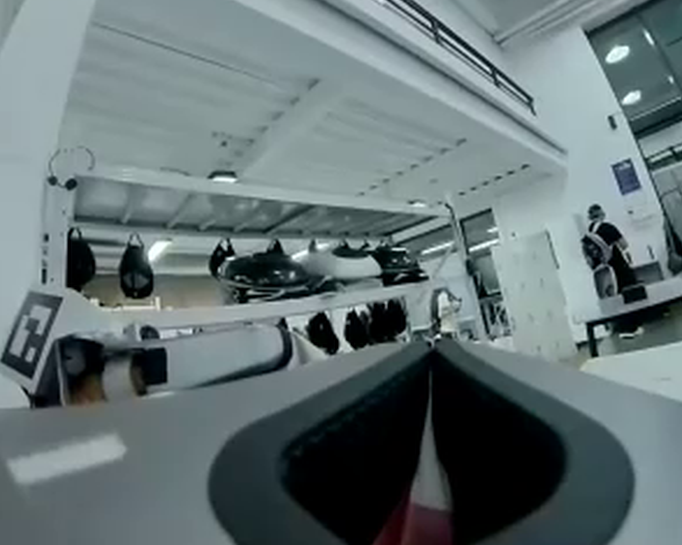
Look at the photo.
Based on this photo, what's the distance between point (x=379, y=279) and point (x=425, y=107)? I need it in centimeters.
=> 141.5 centimeters.
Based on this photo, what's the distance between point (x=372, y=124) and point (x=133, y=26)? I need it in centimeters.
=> 200.3 centimeters.
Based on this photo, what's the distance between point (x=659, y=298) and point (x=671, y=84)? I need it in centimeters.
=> 408.1 centimeters.
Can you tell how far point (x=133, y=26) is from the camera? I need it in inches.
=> 62.9 inches.
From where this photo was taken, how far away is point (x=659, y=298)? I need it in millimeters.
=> 1456 millimeters.
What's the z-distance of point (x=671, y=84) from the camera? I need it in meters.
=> 2.921 meters.
